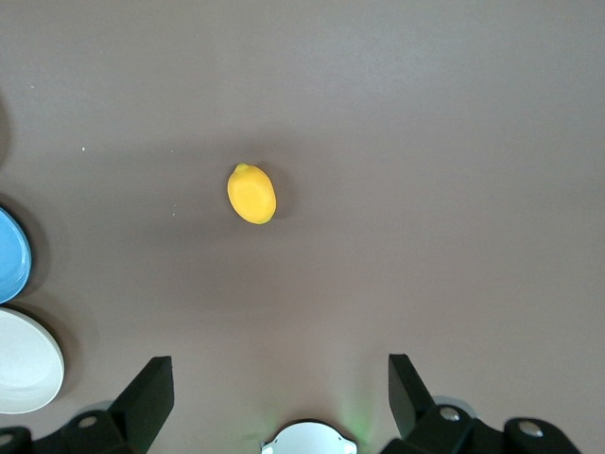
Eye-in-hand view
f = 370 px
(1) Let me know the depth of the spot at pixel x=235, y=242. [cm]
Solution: 58.2 centimetres
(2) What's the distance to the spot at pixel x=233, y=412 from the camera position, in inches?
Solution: 27.5 inches
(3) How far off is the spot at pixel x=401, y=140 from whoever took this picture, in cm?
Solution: 52.6 centimetres
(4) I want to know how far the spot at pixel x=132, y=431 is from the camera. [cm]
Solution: 11.5 centimetres
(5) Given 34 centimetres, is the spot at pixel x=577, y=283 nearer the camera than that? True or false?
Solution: false
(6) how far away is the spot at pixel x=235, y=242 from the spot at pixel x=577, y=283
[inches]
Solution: 22.2 inches
